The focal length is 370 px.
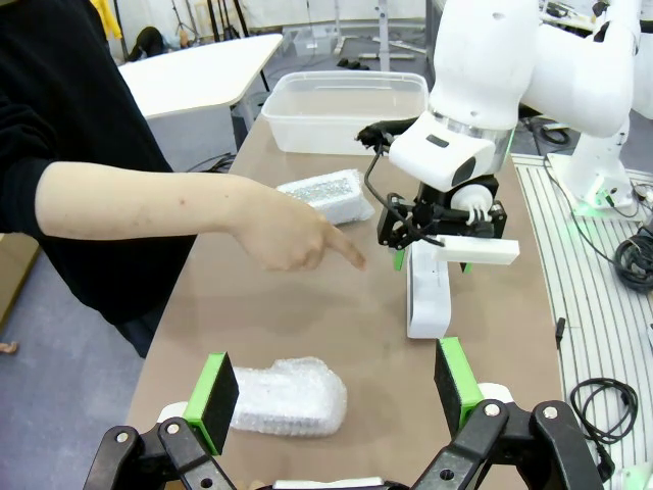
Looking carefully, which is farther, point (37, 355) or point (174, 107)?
point (37, 355)

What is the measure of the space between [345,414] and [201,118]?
108.80 inches

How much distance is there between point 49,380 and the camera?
1447mm

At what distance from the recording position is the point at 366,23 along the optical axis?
12.456 ft

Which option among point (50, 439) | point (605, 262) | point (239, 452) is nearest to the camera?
point (239, 452)

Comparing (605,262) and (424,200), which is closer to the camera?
(424,200)

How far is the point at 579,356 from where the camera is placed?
0.557 meters

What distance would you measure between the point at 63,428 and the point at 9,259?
3.754 feet

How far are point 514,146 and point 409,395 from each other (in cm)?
212.9

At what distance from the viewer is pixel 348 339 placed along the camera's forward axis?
1.628ft

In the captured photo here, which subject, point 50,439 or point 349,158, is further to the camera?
point 50,439

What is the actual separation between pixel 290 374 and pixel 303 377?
0.052 feet

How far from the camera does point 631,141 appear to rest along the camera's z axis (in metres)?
2.074

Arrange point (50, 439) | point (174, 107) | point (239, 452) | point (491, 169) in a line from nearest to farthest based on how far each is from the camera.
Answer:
point (491, 169), point (239, 452), point (174, 107), point (50, 439)

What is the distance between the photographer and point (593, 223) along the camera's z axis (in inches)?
29.29

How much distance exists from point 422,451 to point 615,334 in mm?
495

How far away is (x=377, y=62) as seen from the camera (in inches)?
121.52

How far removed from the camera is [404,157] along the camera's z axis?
0.303 m

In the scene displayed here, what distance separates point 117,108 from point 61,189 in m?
0.242

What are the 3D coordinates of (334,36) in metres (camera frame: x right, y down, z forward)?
(0.046, -2.264, 3.466)

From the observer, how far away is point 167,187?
1.187ft

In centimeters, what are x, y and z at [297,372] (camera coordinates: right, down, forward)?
(-3.6, 13.4, 39.5)

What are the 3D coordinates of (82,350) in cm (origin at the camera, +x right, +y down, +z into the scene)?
(-126.1, 50.7, 154.8)
